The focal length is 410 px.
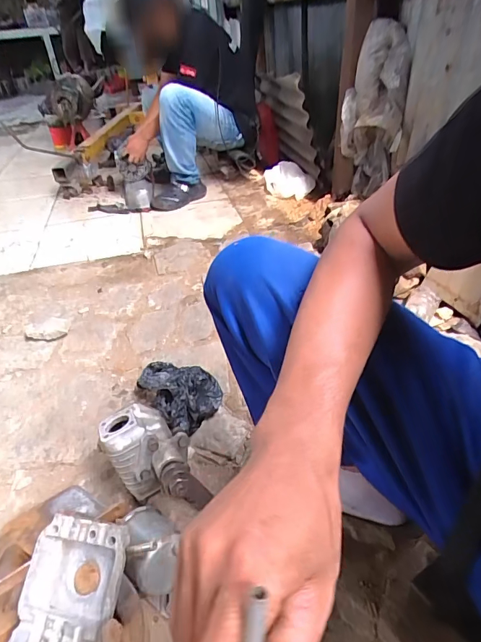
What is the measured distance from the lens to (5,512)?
73.6 cm

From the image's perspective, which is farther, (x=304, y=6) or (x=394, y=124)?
(x=304, y=6)

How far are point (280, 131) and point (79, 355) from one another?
4.664 ft

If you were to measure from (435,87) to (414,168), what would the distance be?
1033mm

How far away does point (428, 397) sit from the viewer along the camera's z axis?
399 millimetres

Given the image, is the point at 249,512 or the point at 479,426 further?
the point at 479,426

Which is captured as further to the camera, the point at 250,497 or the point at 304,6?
the point at 304,6

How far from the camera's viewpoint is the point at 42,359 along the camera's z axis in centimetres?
102.8

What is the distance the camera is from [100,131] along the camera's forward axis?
2.508 meters

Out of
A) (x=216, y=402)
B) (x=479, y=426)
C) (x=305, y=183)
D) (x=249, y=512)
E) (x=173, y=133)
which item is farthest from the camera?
(x=305, y=183)

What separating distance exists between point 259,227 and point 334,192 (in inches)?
11.91

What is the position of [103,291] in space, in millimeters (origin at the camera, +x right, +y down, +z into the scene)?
(-424, -91, 1273)

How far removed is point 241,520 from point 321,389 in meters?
0.098

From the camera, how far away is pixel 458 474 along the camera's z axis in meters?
0.370

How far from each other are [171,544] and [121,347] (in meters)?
0.578

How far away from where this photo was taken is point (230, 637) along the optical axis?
0.152 metres

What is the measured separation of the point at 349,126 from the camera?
1366mm

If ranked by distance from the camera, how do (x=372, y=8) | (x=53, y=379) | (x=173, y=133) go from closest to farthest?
(x=53, y=379) < (x=372, y=8) < (x=173, y=133)

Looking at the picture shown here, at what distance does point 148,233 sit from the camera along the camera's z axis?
5.257ft

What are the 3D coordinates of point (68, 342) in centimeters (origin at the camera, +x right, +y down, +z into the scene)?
(-44.7, 5.5, 106.7)

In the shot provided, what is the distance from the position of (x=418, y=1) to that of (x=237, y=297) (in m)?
1.250

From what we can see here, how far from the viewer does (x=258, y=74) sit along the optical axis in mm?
2083

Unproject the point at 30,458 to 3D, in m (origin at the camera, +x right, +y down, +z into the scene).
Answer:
(-0.403, 0.263, 0.789)
